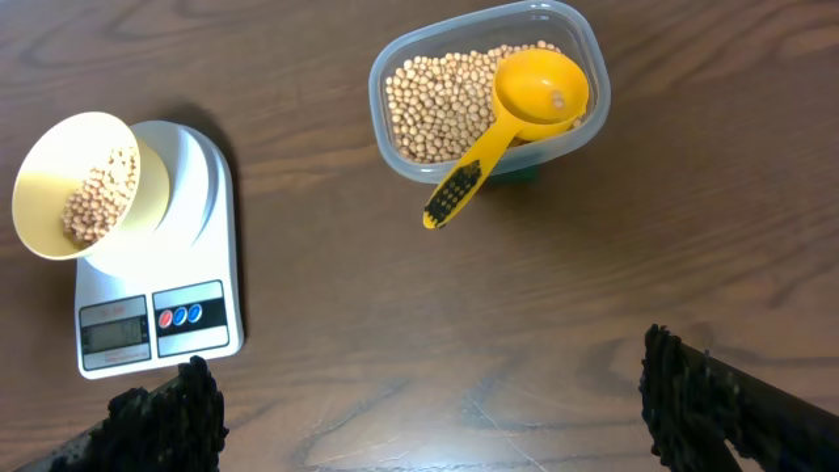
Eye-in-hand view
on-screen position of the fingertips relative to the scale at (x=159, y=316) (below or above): below
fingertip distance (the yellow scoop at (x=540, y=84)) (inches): 10.5
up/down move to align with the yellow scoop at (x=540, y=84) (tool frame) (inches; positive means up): +1.7
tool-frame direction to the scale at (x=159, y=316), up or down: down
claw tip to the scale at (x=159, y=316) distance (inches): 13.5
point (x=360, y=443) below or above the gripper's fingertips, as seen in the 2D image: below
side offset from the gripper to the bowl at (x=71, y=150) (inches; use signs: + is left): +11.4
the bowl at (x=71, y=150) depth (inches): 13.9
